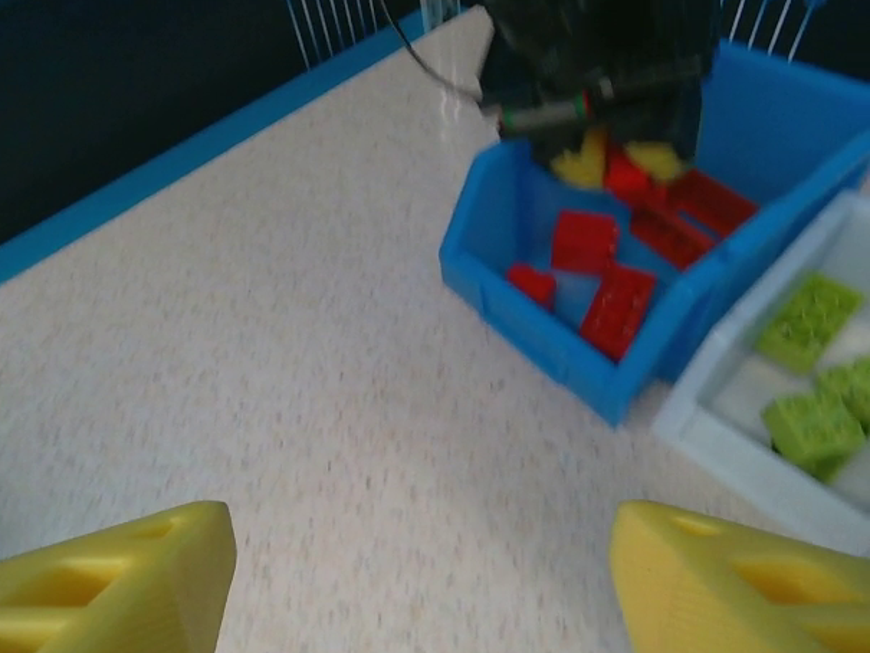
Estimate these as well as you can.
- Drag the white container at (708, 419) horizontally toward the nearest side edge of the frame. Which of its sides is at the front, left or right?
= right
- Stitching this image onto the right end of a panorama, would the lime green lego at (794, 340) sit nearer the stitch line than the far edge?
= no
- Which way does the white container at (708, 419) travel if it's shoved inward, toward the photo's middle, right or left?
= left
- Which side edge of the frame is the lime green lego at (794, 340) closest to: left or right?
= right
